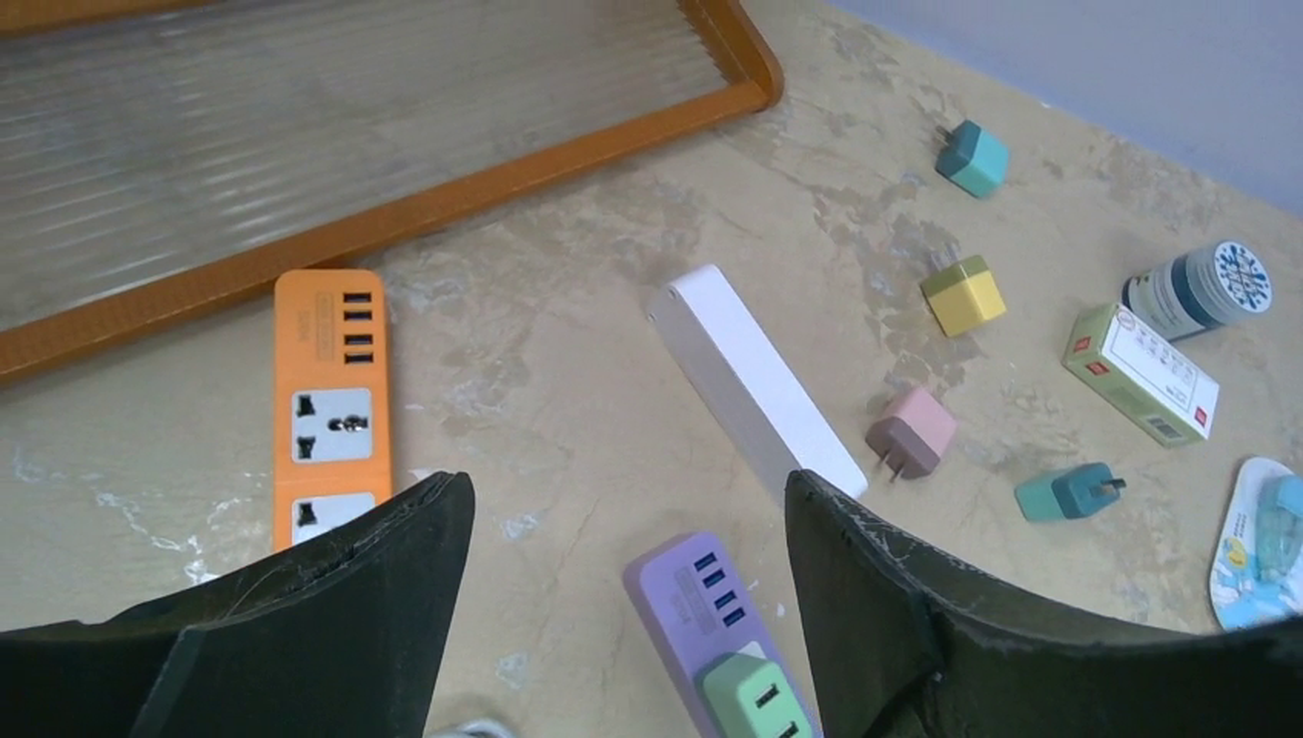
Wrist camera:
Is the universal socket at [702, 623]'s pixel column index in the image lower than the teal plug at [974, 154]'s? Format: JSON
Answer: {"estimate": "yes"}
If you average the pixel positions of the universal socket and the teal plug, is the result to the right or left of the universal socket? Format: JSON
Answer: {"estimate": "right"}
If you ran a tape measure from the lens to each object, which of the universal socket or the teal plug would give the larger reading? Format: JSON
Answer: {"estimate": "the teal plug"}
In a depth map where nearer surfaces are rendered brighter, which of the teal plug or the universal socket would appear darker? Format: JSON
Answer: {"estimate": "the teal plug"}
